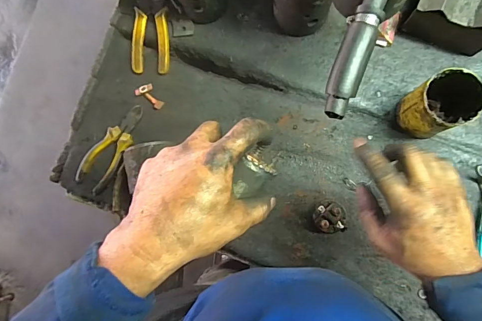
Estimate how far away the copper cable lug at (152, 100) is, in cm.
58.6
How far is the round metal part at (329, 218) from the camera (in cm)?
53.8
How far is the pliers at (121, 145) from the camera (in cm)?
57.7
